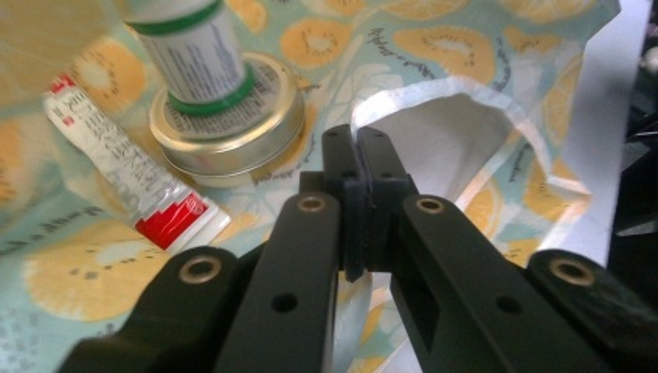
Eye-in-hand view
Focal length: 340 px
Query: How far is the round gold-rimmed tin at (233, 125) from where the picture was taken, in cm? Leave out the unit.
Result: 17.8
Query: Work out how far the spot at (270, 72) is from the camera's viewpoint. (Unit: cm) Leave out the unit.
Result: 19.6
Query: camera to the spot at (599, 177) distance pls
(Unit: cm) Leave out the unit.
Result: 23.7
Query: How far back from the lens is the spot at (503, 237), in cm? Leave out the unit.
Result: 18.9
Query: What's the depth to the spot at (595, 221), in cm? Leave out the unit.
Result: 22.4
Query: How much deeper does the spot at (602, 145) sit in the image than the spot at (576, 247), in cm? Leave out the unit.
Result: 3.5
